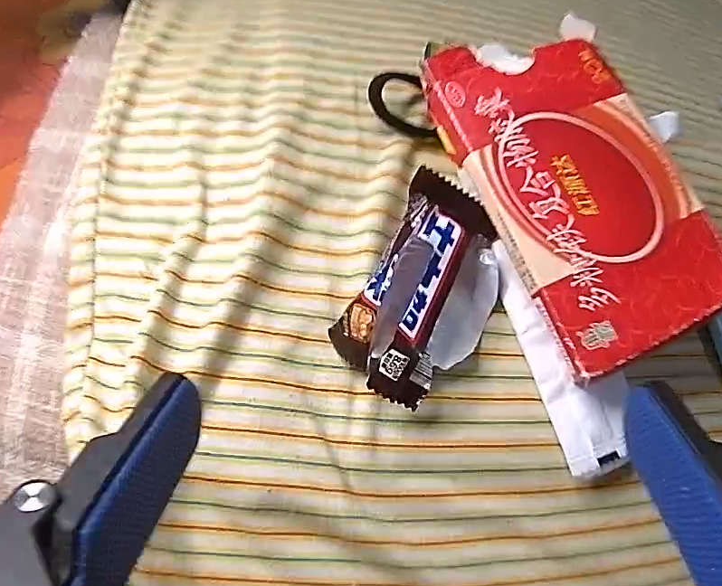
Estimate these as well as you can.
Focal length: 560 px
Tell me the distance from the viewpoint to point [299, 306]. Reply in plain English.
It's roughly 8.3 in from the lens.
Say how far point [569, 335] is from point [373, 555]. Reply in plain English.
That's roughly 4.1 in.
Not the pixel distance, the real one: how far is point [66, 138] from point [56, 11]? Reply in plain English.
approx 4.9 in
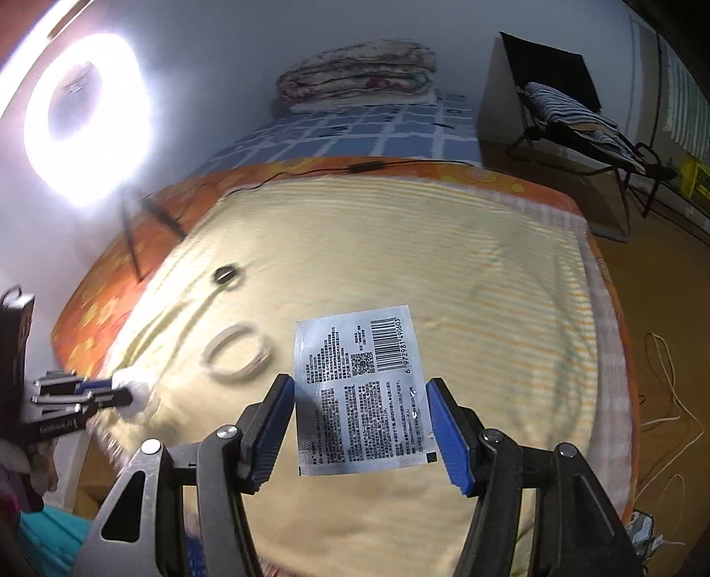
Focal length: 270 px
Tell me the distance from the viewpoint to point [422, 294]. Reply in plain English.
It's roughly 10.3 in from the lens.
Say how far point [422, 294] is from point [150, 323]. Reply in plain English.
That's roughly 13.5 in.
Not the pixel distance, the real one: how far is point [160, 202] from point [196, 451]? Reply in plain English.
approx 34.0 in
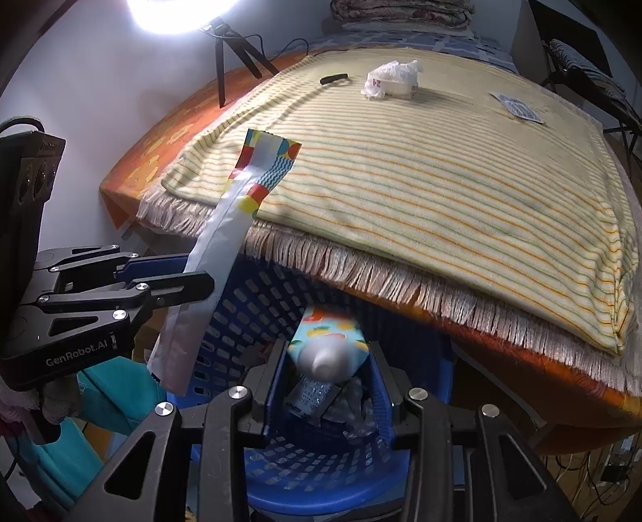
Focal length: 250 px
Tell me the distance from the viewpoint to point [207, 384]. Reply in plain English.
It's roughly 9.0 in from the lens.
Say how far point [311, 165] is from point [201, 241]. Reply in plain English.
That's roughly 4.3 in.
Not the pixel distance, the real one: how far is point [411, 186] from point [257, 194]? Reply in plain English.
approx 4.2 in
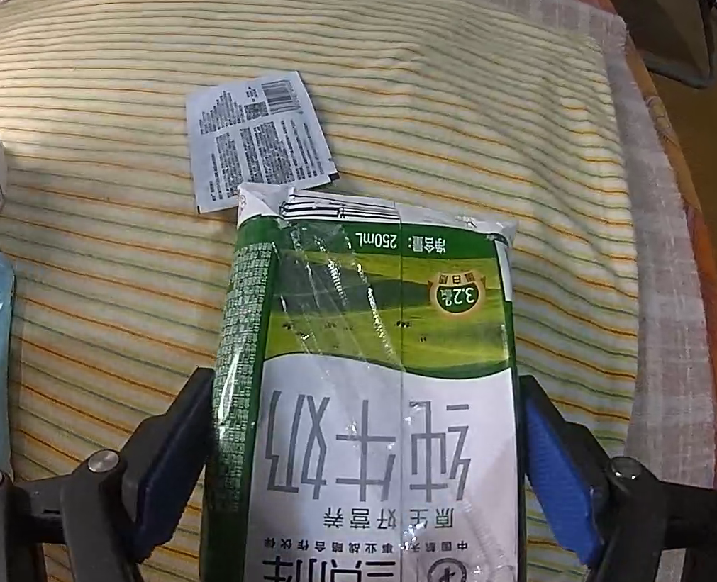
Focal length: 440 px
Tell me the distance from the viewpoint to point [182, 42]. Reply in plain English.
It's roughly 8.3 in from the lens.
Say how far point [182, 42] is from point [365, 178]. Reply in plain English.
That's roughly 5.9 in.
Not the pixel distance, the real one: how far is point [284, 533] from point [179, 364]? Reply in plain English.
approx 3.2 in
